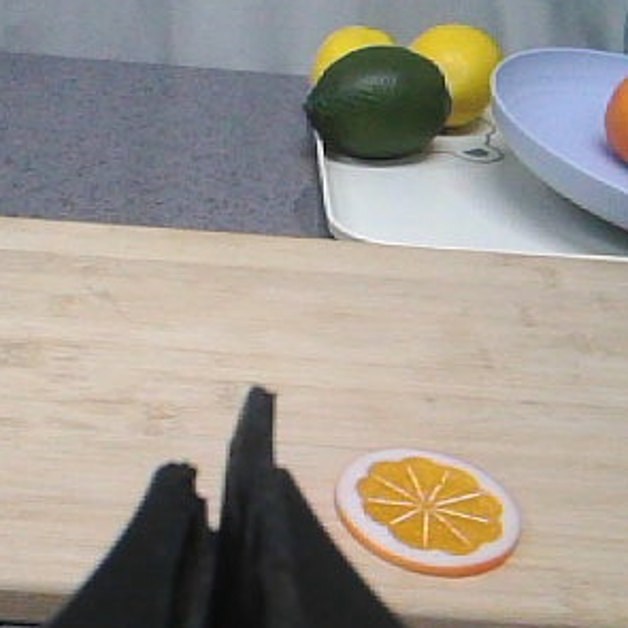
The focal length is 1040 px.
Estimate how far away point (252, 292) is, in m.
0.455
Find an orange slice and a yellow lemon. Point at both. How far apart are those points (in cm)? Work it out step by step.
Orange slice: pixel (424, 509), depth ≈ 33.1 cm
Yellow lemon: pixel (467, 54), depth ≈ 66.6 cm
Gap across the image ≈ 24.1 cm
Depth gap = 66.6 - 33.1 = 33.5 cm
Distance = sqrt(gap across the image^2 + depth gap^2) = sqrt(24.1^2 + 33.5^2) = 41.3 cm
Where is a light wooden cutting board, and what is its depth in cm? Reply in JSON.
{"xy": [69, 356], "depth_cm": 40.1}
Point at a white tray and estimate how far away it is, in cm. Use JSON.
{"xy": [467, 196], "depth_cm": 60.4}
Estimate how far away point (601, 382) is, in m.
0.413
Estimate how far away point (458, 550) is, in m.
0.316
